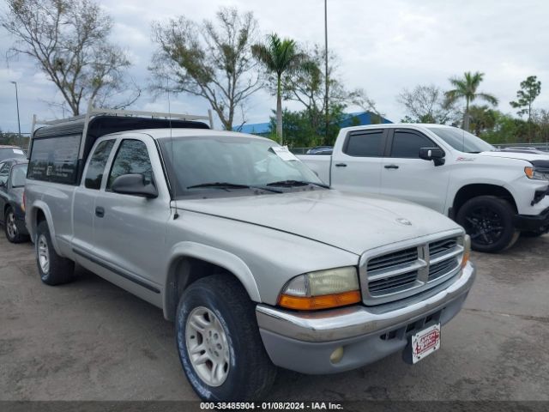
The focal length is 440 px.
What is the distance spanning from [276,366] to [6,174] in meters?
8.72

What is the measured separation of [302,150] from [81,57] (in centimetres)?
1379

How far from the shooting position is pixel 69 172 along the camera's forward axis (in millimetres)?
4625

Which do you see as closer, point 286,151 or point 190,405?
point 190,405

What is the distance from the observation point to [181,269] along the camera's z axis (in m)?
3.02

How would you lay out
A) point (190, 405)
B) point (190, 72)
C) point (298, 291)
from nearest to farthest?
point (298, 291) < point (190, 405) < point (190, 72)

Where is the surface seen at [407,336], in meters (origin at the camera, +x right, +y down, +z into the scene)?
(0.75, 0.73, 2.51)

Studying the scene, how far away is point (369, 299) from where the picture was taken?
2.33 metres

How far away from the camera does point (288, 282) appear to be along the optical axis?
2.20 m

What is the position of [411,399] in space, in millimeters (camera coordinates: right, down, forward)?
(858, 1214, 2789)

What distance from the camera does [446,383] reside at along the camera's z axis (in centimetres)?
298

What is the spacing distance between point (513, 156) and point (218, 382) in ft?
18.0

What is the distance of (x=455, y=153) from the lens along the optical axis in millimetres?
6504

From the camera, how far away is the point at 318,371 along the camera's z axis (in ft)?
7.39

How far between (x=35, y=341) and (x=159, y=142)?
197 centimetres

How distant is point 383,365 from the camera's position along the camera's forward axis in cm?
321

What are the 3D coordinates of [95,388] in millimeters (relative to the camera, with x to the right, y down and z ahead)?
(-1190, 1213, 2959)

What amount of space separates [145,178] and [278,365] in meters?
1.79

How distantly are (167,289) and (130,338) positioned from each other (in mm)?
1001

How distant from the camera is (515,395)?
2826mm

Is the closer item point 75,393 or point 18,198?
point 75,393

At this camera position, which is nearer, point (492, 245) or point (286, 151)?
point (286, 151)

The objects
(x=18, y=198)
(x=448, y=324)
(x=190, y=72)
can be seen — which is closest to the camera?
(x=448, y=324)
